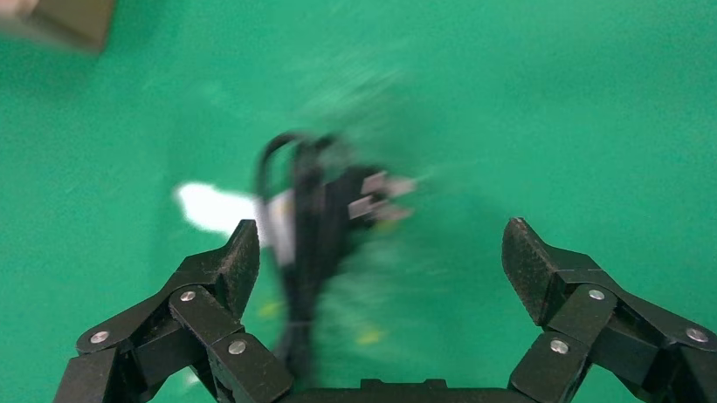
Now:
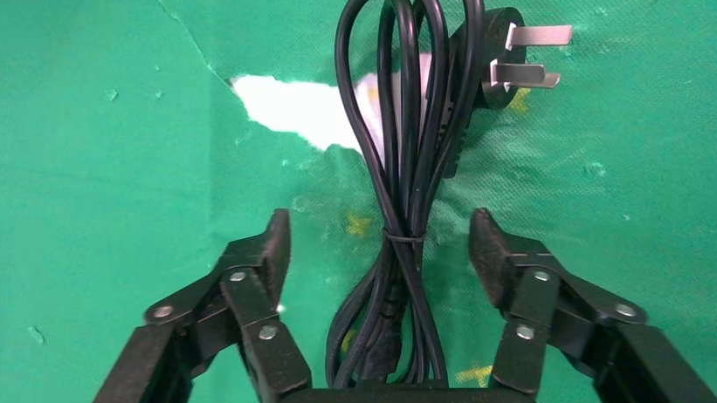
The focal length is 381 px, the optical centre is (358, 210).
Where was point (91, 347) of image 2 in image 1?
out of view
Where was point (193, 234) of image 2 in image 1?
hidden
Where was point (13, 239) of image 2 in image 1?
out of view
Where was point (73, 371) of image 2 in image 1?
out of view
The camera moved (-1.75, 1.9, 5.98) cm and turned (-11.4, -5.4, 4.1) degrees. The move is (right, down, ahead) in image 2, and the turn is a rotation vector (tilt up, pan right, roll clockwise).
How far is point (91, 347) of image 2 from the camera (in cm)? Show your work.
Match in image 1: out of view, so can't triangulate
Estimated depth ≈ 26.4 cm
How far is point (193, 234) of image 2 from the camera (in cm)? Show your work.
Match in image 1: hidden, so can't triangulate
Estimated depth ≈ 22.5 cm
